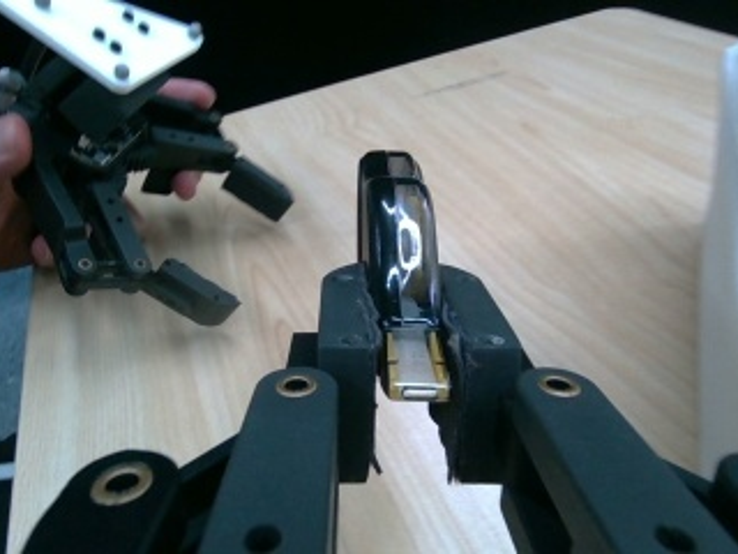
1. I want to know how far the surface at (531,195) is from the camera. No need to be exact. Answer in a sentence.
The surface at (531,195) sits about 31 cm away.
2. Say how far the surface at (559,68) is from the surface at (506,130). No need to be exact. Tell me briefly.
approx 12 cm
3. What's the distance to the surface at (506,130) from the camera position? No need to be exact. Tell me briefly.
Estimated at 37 cm.
